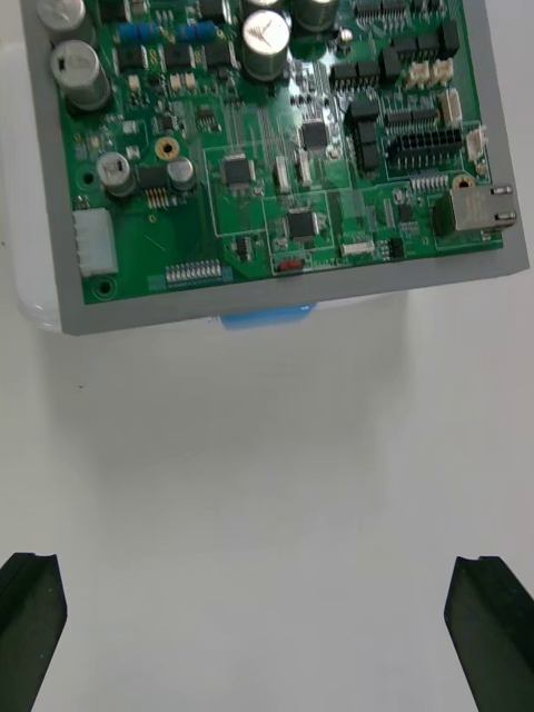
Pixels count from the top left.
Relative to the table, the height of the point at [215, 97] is 0.15 m.
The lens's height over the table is 0.32 m.
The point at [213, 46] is 0.15 m above the table.
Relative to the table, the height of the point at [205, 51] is 0.15 m.
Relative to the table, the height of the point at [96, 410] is 0.00 m.
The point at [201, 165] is 0.15 m above the table.
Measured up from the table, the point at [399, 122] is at 0.15 m.
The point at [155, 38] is 0.15 m above the table.
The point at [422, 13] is 0.15 m above the table.
